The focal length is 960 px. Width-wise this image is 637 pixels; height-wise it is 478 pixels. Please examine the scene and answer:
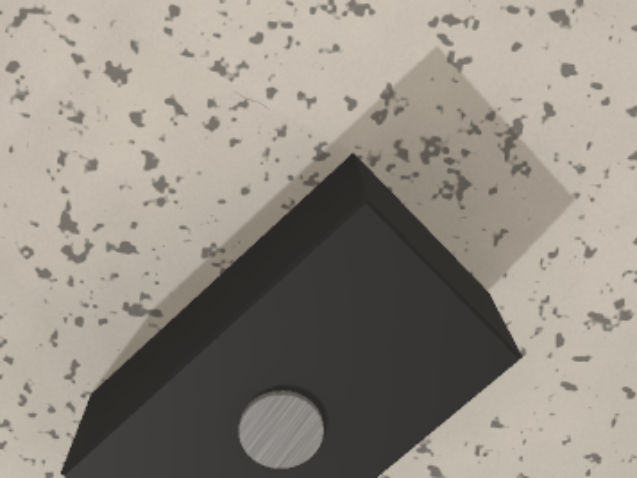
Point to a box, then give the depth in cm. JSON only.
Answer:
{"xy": [314, 333], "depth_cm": 20.0}

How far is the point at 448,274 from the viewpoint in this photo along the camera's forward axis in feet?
0.669

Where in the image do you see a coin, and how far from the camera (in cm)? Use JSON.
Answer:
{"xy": [281, 430], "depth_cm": 20.5}

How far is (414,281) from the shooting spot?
7.74 inches

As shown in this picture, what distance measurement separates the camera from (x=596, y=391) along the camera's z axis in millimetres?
249

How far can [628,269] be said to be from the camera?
23.8 cm

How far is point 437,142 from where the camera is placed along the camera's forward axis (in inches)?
8.86

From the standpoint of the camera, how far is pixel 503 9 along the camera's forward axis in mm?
215

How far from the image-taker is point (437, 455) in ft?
0.833

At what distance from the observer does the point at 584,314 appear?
24.1 centimetres
